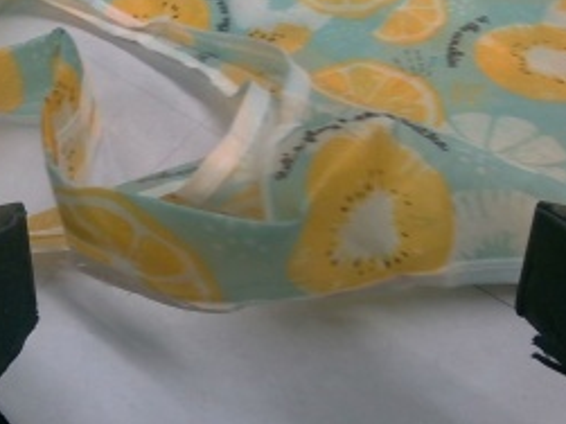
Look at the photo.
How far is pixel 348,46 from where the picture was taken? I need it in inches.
around 8 inches

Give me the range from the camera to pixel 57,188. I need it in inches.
around 4 inches

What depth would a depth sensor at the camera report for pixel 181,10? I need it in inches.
around 8 inches

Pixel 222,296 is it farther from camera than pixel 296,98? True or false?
false

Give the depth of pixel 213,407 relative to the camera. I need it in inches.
around 5 inches

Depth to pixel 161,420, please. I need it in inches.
around 5 inches

